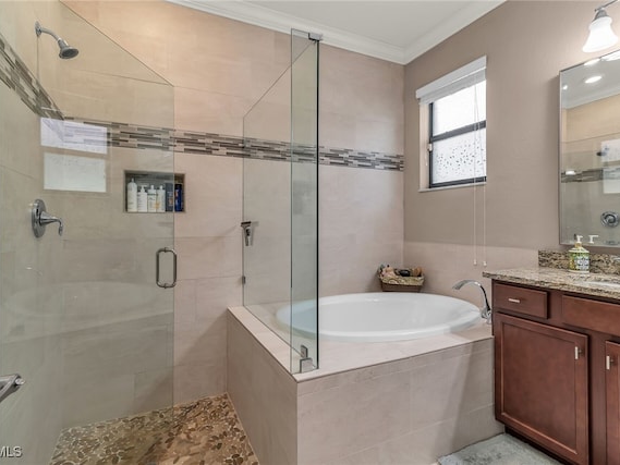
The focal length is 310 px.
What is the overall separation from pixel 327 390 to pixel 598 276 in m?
1.49

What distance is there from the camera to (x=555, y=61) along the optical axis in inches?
76.8

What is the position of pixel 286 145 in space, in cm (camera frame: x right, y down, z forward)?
(-14, -51, 180)

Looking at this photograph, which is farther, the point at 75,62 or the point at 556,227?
the point at 556,227

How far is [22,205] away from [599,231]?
275 cm

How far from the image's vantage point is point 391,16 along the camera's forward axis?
2.48 metres

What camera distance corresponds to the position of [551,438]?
1510 millimetres

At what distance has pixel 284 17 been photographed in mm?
2428

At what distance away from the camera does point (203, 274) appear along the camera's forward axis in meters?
2.21

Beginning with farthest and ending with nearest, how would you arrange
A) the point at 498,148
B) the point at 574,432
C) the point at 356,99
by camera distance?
the point at 356,99 > the point at 498,148 > the point at 574,432

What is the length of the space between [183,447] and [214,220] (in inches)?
54.7

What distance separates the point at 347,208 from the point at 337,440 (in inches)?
71.7

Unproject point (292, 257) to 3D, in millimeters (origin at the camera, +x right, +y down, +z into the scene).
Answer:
(-89, 122, 1514)

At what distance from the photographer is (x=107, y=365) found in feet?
5.28

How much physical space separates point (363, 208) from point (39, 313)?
2327 mm

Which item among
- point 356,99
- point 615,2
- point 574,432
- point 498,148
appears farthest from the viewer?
point 356,99

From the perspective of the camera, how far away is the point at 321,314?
95.1 inches

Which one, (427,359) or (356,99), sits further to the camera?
(356,99)

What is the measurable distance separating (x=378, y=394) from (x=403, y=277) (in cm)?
150

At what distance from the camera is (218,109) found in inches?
88.9

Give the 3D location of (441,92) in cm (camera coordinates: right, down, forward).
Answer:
(109, -118, 265)

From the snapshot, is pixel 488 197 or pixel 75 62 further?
pixel 488 197

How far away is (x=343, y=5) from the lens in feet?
7.71
